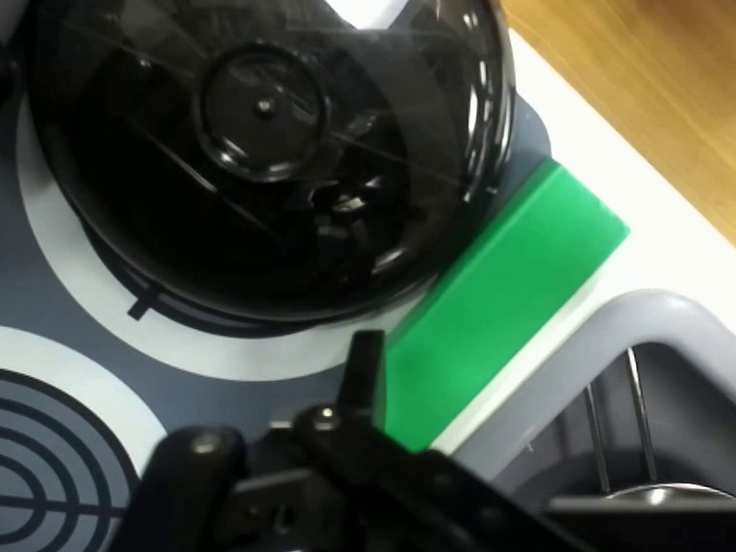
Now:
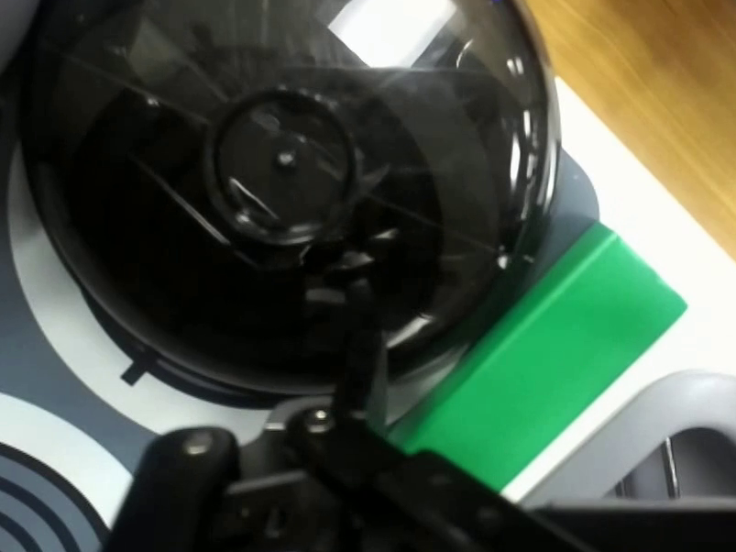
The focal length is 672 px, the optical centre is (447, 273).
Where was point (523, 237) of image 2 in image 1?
[482, 172]
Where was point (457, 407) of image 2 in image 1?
[428, 328]
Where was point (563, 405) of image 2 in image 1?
[522, 324]
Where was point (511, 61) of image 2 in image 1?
[467, 15]
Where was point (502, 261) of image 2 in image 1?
[467, 196]
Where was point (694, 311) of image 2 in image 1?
[641, 237]
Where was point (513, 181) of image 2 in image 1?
[472, 124]
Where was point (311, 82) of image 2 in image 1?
[283, 36]
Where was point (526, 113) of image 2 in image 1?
[482, 63]
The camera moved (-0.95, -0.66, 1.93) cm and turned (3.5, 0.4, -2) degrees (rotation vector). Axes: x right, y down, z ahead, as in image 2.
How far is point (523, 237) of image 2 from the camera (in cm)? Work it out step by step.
Match in image 1: (482, 172)
Lens distortion: small
With the camera's turn undone = (482, 172) rotated by (-3.5, -0.4, 2) degrees = (480, 215)
Disparity in x = 480 − 523 = -43 px
Pixels from centre = 480 − 447 = 33 px
Depth = (focal length × move right − pixels from centre × move ahead) ÷ disparity = (672 × (-0.95) − 33 × 1.93) ÷ (-43) = (-638.4 − 63.69) ÷ (-43) = -702.09 ÷ (-43) = 16.3 cm
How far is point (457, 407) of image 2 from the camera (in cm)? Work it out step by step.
Match in image 1: (428, 328)
Lens distortion: small
With the camera's turn undone = (428, 328) rotated by (-3.5, -0.4, 2) degrees = (421, 369)
Disparity in y = 369 − 407 = -38 px
Pixels from centre = 369 − 273 = 96 px
Depth = (focal length × move down − pixels from centre × move ahead) ÷ disparity = (672 × (-0.66) − 96 × 1.93) ÷ (-38) = (-443.52 − 185.28) ÷ (-38) = -628.8 ÷ (-38) = 16.5 cm
